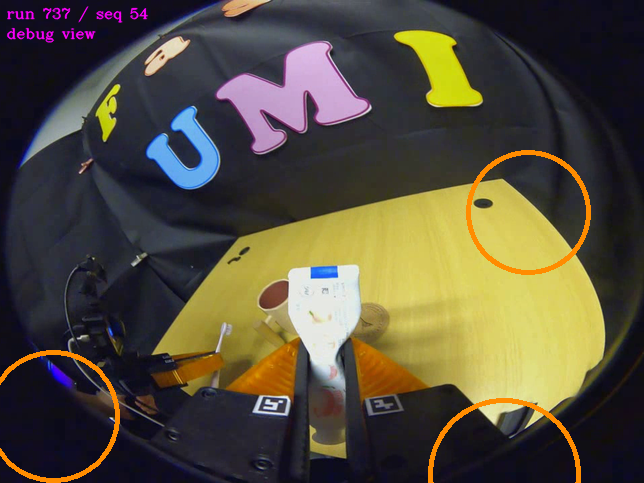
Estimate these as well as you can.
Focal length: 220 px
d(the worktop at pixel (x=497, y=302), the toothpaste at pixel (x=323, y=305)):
300 mm
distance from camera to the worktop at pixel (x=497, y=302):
237 mm
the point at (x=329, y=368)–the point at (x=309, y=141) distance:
605 mm
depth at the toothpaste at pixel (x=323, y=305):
122 mm
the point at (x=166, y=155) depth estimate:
577 mm
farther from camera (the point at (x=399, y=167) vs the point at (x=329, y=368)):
the point at (x=399, y=167)
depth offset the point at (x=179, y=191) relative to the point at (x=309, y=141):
159 mm
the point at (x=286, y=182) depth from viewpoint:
674 mm
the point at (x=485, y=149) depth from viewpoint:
428 mm
